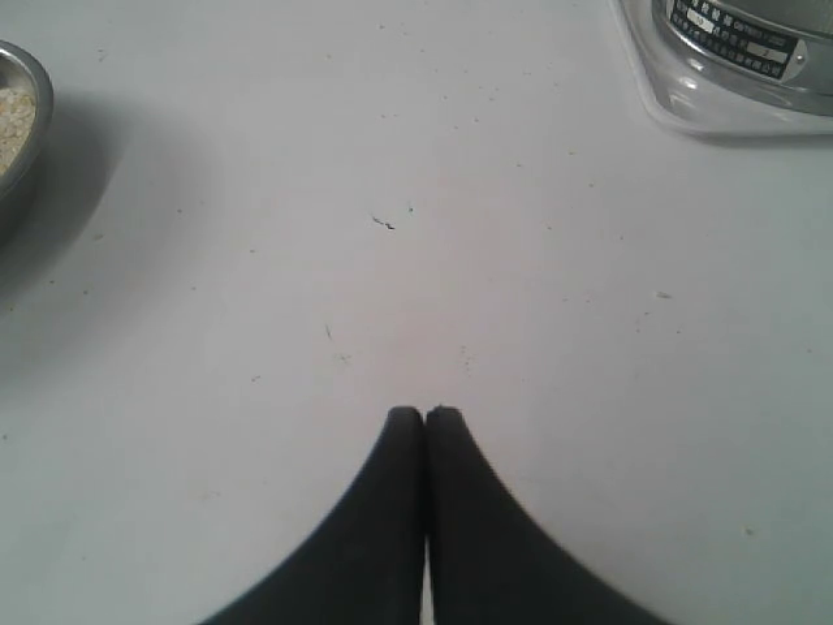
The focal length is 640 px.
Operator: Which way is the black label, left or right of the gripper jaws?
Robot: right
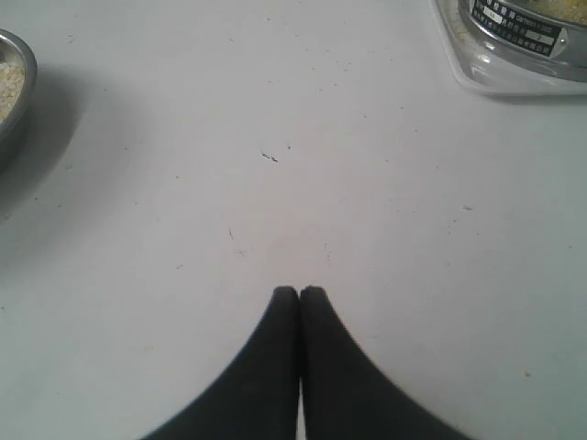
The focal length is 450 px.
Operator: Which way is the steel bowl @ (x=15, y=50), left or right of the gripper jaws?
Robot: left
